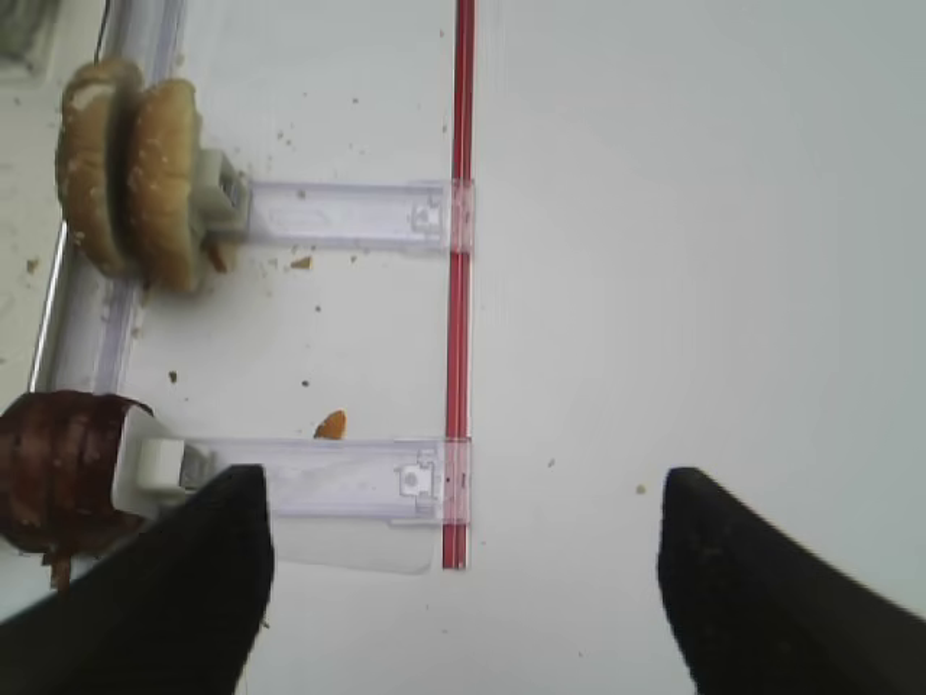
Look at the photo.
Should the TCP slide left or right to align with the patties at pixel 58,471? Left.
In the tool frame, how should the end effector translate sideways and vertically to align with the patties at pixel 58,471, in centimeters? Left 14.6 centimetres, then down 6.8 centimetres.
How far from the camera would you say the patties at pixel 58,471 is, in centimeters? 25.6 centimetres.
